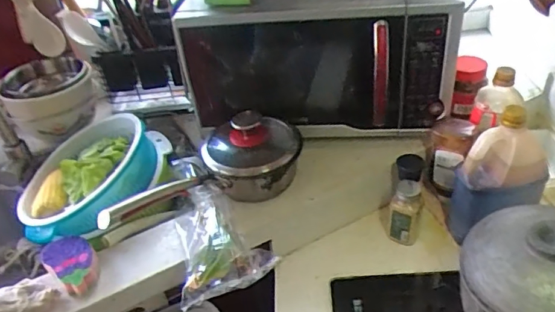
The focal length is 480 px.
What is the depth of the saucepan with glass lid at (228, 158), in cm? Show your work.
Edges: (97, 228), (258, 112)
Physical size ≈ 34.2 cm
Apparent size = √((258 - 97)² + (228 - 112)²) = 198 px
Depth = focal length · physical size / apparent size = 480 · 34.2 / 198 = 82.9 cm
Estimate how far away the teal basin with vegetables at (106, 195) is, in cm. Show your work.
Edges: (25, 235), (150, 138)
Physical size ≈ 30.3 cm
Apparent size = √((150 - 25)² + (235 - 138)²) = 158 px
Depth = focal length · physical size / apparent size = 480 · 30.3 / 158 = 92.1 cm
